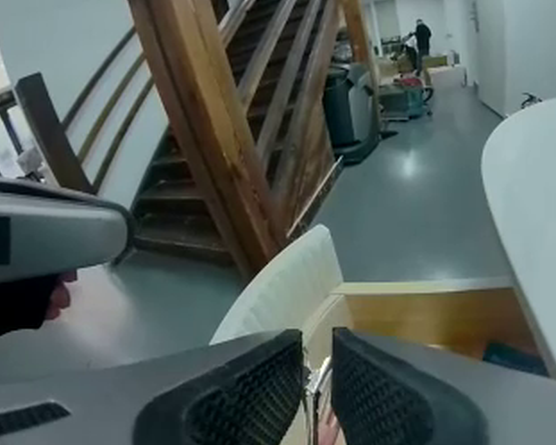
**What depth does the camera see pixel x=428, y=261 at (m)? Format: JSON**
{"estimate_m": 1.06}

**Verify: pixel x=188, y=111 has smaller depth from the camera than pixel x=220, y=267. Format: JSON**
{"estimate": true}

**Of pixel x=546, y=68 and pixel x=329, y=134, which one is farther from the camera? Format: JSON**
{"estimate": "pixel x=329, y=134"}

